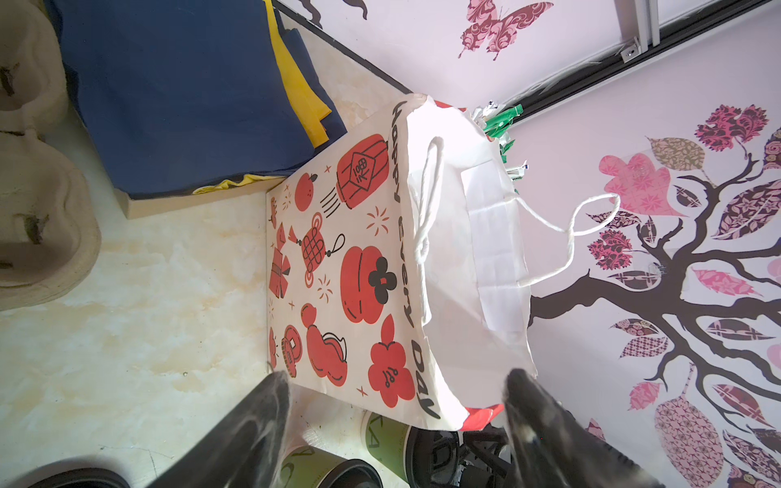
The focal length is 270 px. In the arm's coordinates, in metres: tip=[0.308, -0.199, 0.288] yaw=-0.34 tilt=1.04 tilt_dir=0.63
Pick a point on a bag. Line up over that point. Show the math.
Bag: at (400, 280)
Going straight down, the gripper lands at: (205, 353)
Error right in the image: about 0.053 m
Error up in the image: about 0.047 m
Image right, in the arm's axes = (cos(yaw), sin(yaw)) = (cos(-0.34), sin(-0.34)) = (0.943, -0.333)
Image up, in the arm's axes = (-sin(yaw), cos(yaw)) = (0.333, 0.943)
Move = error right * image right + error up * image up = 0.053 * (0.943, -0.333) + 0.047 * (0.333, 0.943) = (0.066, 0.027) m
Target = tip + move = (0.308, -0.199) + (0.066, 0.027) = (0.374, -0.172) m
Distance to move = sqrt(0.066^2 + 0.027^2) = 0.071 m
Lined up before moving (within 0.02 m)? 0.071 >= 0.02, so no
